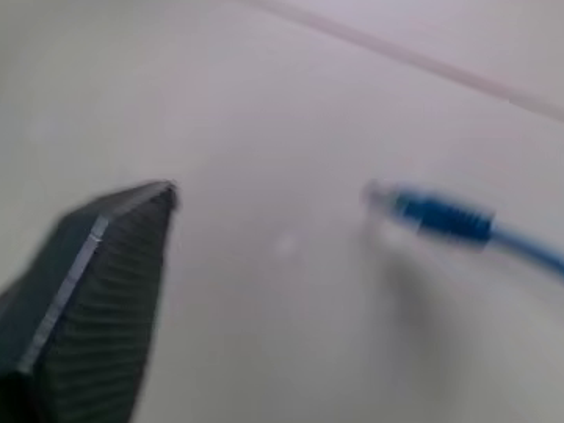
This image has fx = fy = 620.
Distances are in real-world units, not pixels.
spatial distance point (309, 226) to point (458, 86)	3.4 in.
point (309, 226) z distance from camera	7.1 in.
depth at point (461, 278)	6.9 in.
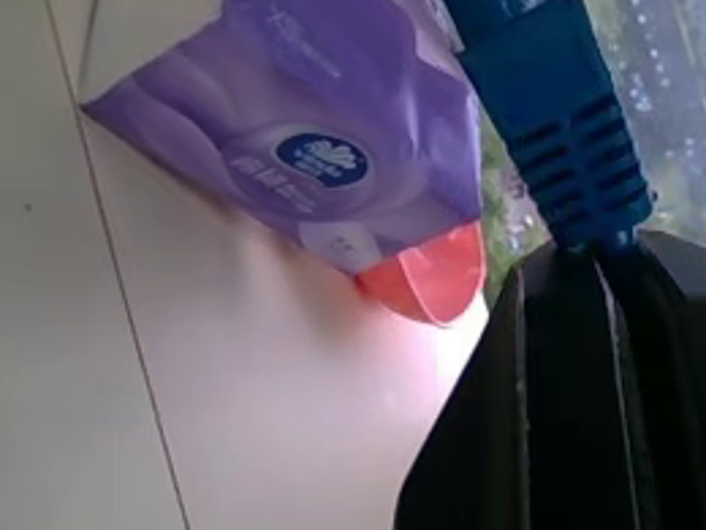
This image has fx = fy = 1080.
spatial distance point (177, 330) to point (631, 468)	11.2 in.
point (156, 330) z distance from camera	12.9 in.
depth at point (631, 468)	2.6 in.
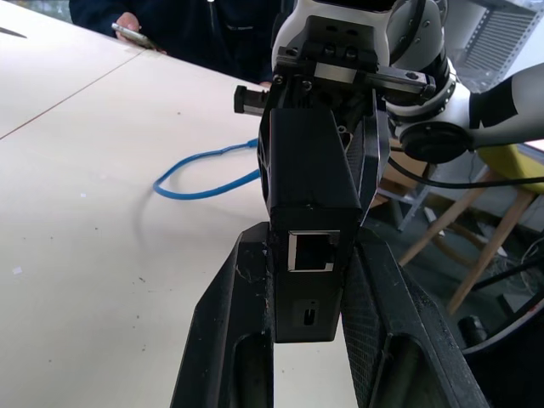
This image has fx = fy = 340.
spatial distance point (172, 172) to point (378, 73)	10.2 in.
point (185, 180) z distance from camera	13.6 in.
depth at point (255, 253)	3.1 in.
